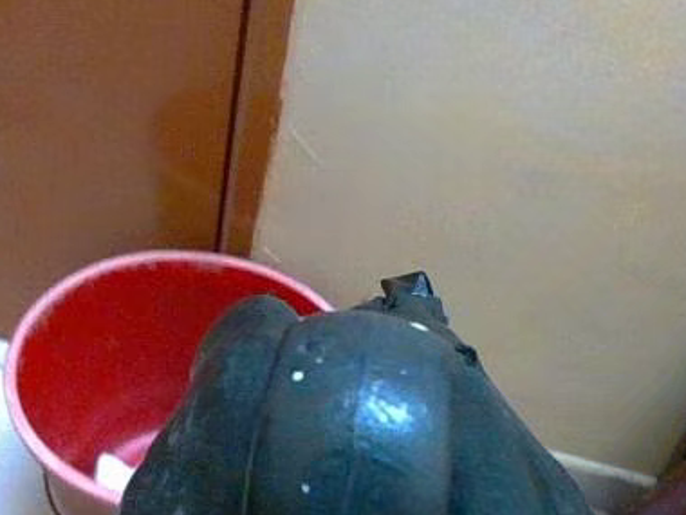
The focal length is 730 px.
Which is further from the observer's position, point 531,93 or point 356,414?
point 531,93

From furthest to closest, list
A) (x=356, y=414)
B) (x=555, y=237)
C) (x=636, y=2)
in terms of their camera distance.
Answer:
(x=555, y=237)
(x=636, y=2)
(x=356, y=414)

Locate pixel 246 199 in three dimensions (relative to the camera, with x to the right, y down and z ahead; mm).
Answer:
(-90, -53, 674)

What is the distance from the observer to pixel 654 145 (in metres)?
0.580

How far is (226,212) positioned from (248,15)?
194mm

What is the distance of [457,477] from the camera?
62mm

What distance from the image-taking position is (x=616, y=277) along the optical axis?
2.160 feet

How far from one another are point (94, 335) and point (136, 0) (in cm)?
31.8

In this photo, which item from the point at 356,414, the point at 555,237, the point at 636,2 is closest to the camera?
the point at 356,414

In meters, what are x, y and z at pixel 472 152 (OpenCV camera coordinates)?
(0.102, -0.084, 0.606)

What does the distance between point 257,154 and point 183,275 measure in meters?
0.151

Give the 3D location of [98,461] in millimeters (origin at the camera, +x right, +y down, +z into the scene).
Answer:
(-256, 214, 738)

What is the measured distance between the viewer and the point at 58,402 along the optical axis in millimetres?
668

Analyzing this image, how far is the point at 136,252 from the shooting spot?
0.733 m

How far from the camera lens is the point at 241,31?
0.571m

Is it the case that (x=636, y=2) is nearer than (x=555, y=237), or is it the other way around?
(x=636, y=2)

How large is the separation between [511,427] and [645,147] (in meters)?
0.562

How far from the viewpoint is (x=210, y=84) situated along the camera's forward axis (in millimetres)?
602

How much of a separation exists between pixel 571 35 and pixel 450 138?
11.6 centimetres

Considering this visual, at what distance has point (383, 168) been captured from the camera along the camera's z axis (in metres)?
0.628

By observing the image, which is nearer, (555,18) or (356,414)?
(356,414)

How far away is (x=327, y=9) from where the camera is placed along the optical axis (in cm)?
54.9

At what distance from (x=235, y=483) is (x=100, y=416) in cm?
72.8
